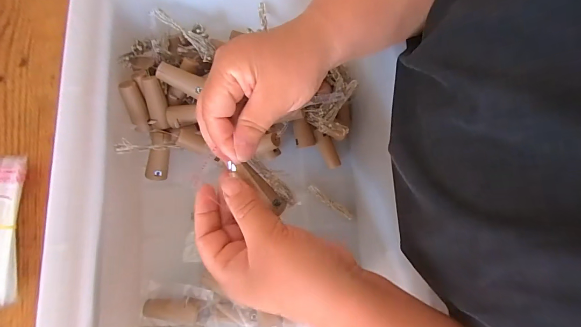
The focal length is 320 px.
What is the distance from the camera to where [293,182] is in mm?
362

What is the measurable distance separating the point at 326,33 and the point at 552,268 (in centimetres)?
18.0

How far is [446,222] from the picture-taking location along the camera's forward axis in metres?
0.187

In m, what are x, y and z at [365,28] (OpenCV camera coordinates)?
(0.055, -0.099, 0.232)

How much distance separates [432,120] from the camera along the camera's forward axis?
0.213m

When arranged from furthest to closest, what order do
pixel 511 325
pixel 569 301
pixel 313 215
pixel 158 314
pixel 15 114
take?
pixel 313 215 → pixel 158 314 → pixel 15 114 → pixel 511 325 → pixel 569 301

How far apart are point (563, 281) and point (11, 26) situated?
42.9 cm

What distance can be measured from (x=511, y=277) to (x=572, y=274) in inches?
1.05

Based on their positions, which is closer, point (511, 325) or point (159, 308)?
point (511, 325)

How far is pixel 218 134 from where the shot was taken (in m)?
0.223

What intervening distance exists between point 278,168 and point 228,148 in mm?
135

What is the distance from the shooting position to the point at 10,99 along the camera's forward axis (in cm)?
26.9

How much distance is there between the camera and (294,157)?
1.199ft

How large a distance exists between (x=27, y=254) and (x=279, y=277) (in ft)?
0.670

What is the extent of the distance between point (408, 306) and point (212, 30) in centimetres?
31.7

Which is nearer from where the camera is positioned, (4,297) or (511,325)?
(511,325)

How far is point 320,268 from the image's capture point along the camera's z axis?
0.638 ft

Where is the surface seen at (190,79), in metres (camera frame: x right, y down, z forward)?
(-0.095, -0.080, 0.303)

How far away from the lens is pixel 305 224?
361 millimetres

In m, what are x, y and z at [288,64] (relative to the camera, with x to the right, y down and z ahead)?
(-0.001, -0.066, 0.213)

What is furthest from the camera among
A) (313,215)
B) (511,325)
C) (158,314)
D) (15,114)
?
(313,215)

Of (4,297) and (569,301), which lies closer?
(569,301)

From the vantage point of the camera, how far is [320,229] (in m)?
0.360
